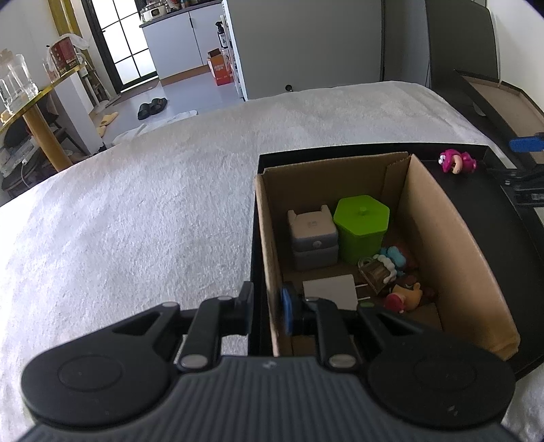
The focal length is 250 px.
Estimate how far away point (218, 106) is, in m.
1.521
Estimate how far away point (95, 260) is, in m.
0.299
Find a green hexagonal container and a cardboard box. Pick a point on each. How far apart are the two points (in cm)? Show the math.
Green hexagonal container: at (361, 218), depth ≈ 21.0 cm
Cardboard box: at (220, 69), depth ≈ 165.5 cm
Difference across the image ≈ 128.1 cm
Depth difference = 165.5 − 21.0 = 144.5 cm
Distance = √(difference across the image² + depth difference²) = √(128.1² + 144.5²) = 193.1 cm
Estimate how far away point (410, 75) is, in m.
1.055
